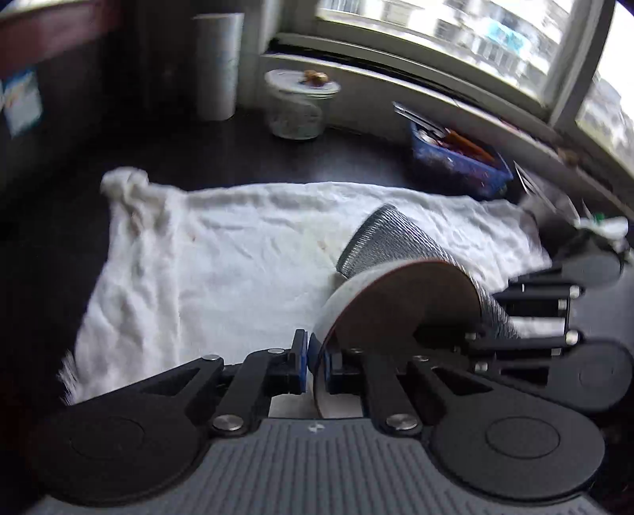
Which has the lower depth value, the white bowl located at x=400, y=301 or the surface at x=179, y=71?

That's the white bowl located at x=400, y=301.

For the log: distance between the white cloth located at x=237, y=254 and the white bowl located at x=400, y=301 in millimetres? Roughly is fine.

Best guess: 148 millimeters.

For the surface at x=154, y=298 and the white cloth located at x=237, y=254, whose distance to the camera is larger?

The white cloth located at x=237, y=254 lies farther out.

